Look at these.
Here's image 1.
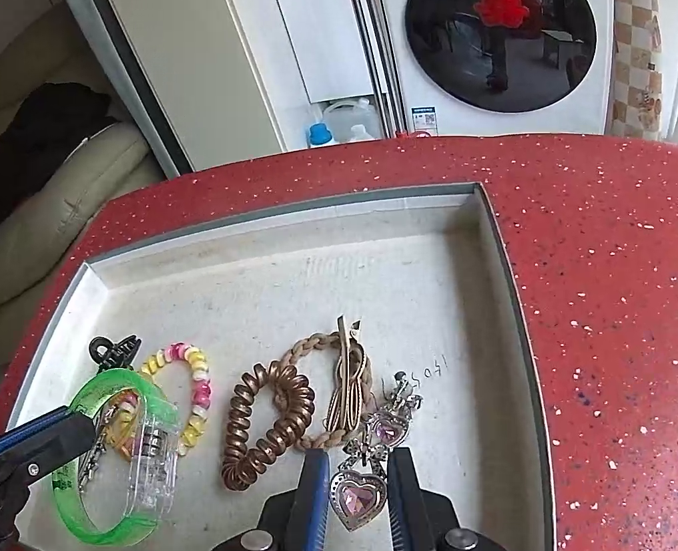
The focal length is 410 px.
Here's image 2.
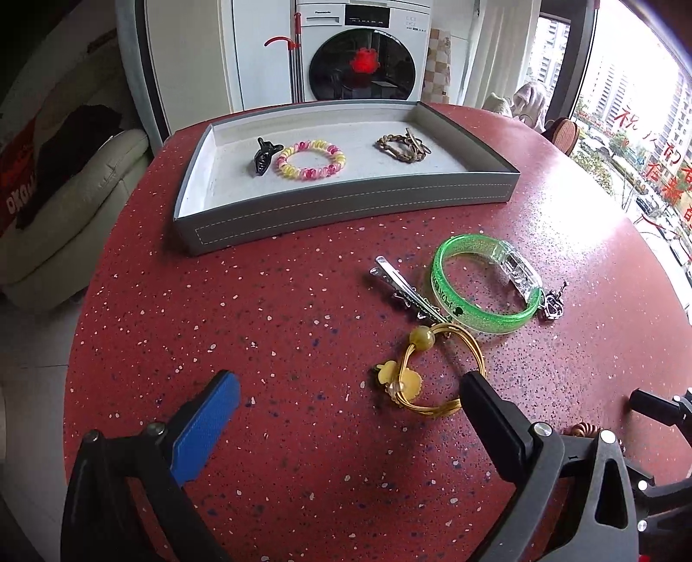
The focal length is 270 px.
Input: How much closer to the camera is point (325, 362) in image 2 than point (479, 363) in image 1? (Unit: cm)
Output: 4.2 centimeters
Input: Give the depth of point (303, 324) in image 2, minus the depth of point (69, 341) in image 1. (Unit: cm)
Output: -10.7 centimeters
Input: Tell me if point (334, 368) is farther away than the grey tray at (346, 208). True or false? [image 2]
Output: false
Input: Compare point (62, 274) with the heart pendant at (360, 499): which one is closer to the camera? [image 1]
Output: the heart pendant at (360, 499)
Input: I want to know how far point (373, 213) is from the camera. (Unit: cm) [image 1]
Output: 23.8 centimeters
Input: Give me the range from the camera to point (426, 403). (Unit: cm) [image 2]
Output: 12.1 centimeters
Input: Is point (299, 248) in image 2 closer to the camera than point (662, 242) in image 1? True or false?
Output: true
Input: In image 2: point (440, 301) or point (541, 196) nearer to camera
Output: point (440, 301)
